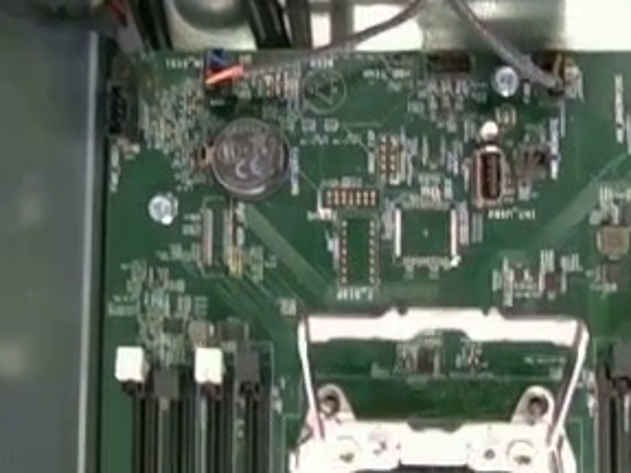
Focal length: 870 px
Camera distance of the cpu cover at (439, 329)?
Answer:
around 9.3 in
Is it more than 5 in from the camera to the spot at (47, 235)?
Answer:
yes
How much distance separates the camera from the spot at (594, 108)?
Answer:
around 9.1 in
